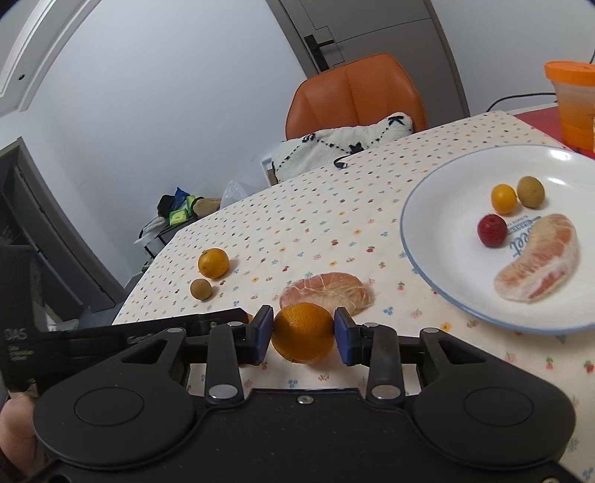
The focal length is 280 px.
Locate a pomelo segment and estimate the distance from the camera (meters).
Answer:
(539, 258), 0.121 meters

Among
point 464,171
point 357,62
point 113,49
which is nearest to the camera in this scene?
point 464,171

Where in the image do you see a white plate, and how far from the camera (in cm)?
(438,260), 16.7 cm

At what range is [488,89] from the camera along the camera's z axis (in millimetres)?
964

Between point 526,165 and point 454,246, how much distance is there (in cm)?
11.5

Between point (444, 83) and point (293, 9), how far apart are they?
36.83 inches

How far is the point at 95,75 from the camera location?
1.260m

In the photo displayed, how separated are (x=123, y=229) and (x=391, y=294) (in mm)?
2463

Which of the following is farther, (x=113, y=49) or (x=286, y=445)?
(x=113, y=49)

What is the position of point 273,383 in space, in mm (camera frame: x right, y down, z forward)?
(-22, 93, 170)

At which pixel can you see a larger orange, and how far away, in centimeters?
[301, 332], 12.1 centimeters

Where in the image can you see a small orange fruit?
(504, 198)

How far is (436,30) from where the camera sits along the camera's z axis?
41.79 inches

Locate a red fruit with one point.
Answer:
(492, 230)

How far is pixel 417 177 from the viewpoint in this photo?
295 millimetres

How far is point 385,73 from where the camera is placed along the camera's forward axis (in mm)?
652

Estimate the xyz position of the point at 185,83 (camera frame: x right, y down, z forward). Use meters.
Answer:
(-0.725, -0.977, 1.359)

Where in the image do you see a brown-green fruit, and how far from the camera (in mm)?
(531, 191), 161 mm

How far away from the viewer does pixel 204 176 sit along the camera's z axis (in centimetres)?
171.6

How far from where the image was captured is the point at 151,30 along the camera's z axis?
3.691 feet

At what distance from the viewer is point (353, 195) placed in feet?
1.083

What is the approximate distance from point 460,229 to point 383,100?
0.659 m

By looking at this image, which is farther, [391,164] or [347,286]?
[391,164]
